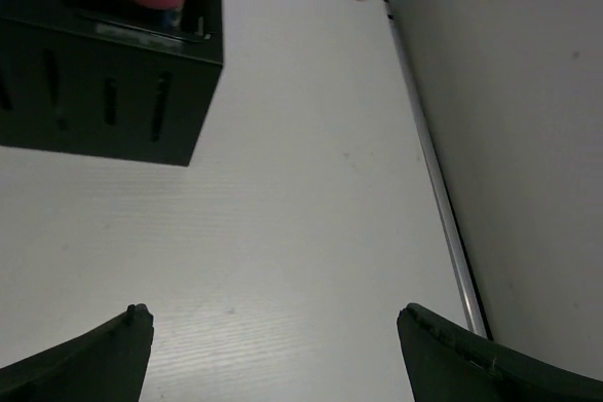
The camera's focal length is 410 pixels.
How far apart are the jaw tips and the low black organizer at x=65, y=76? I need it in inches. Round it. Answer in a sentence.
Answer:
Measured from the fingertips, the low black organizer at x=65, y=76 is 8in away.
